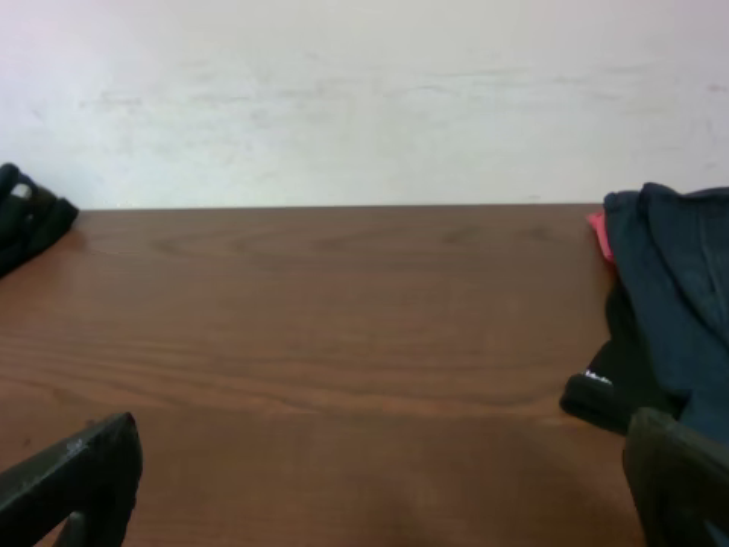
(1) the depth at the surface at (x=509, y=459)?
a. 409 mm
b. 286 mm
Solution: b
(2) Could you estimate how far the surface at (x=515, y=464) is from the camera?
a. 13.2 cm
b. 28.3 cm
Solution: b
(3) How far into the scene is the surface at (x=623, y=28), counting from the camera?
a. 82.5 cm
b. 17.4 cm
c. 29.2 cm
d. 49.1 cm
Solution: d
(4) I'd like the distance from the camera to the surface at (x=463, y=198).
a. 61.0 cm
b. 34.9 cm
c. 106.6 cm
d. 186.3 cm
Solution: a
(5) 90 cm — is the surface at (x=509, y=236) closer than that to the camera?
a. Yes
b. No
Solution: a
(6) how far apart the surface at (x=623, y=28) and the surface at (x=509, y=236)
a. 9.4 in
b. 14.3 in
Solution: a
